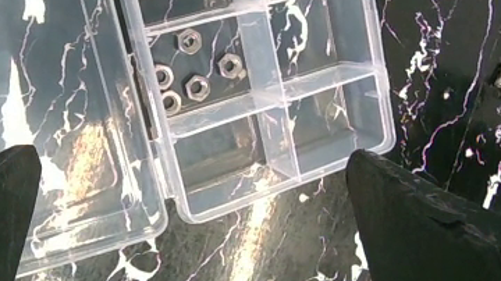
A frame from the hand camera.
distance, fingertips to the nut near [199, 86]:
158 millimeters
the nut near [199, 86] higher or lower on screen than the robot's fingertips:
higher
